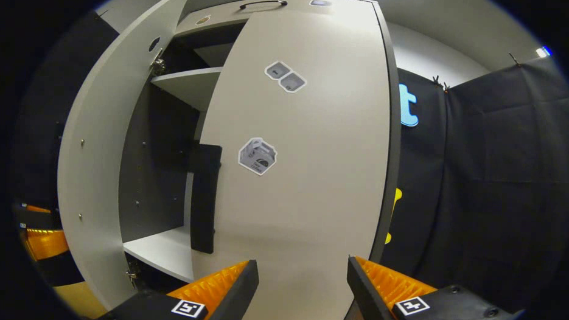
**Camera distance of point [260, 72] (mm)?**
about 237 mm

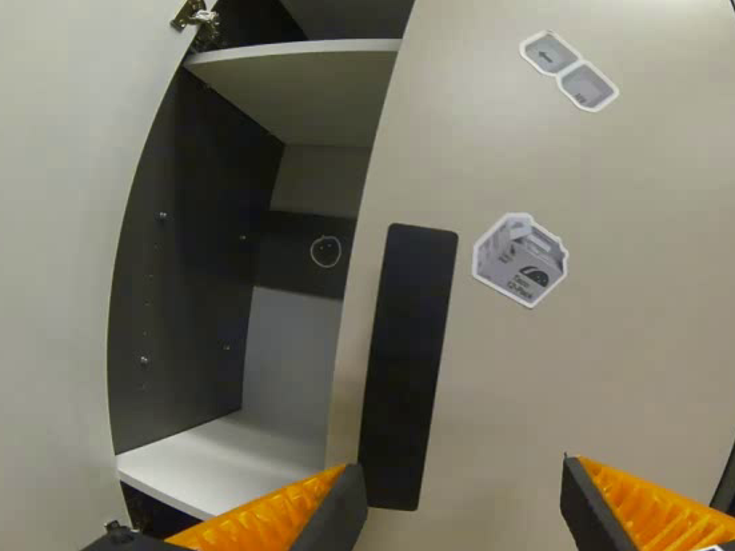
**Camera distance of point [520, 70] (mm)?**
about 198 mm

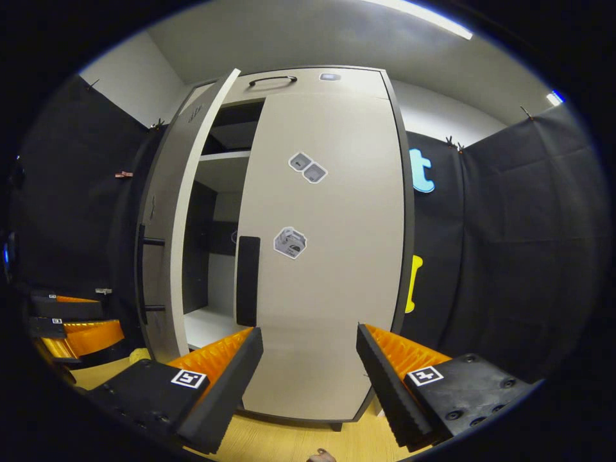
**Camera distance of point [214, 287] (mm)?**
about 577 mm

